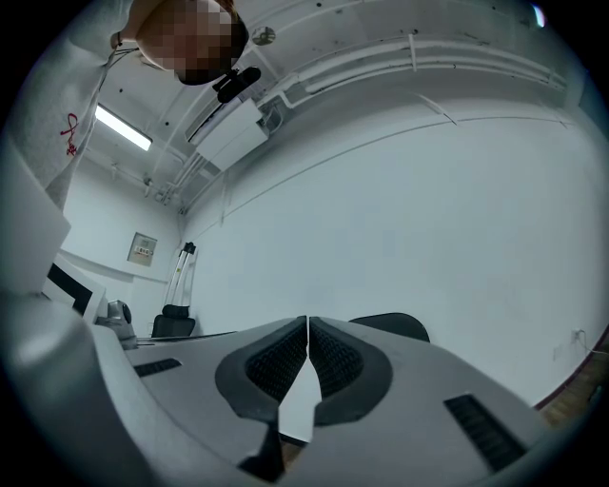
**Is pixel [362, 186] less than 100 cm out from the lens?
A: No
B: Yes**
B

**What distance separates pixel [258, 232] from the camera?
A: 111.8 cm
B: 227.8 cm**
A

**Please tell me the depth of pixel [286, 112] as seen from the camera.
A: 140.0 cm
B: 250.4 cm**
A

**Give an estimate of the distance between pixel [208, 282] and pixel [321, 175].
A: 143.2 cm
B: 93.7 cm
C: 334.7 cm
D: 218.9 cm**
A

**Give me the depth of pixel [431, 218].
A: 17.0 cm
B: 25.4 cm
C: 37.9 cm
D: 56.7 cm**
D

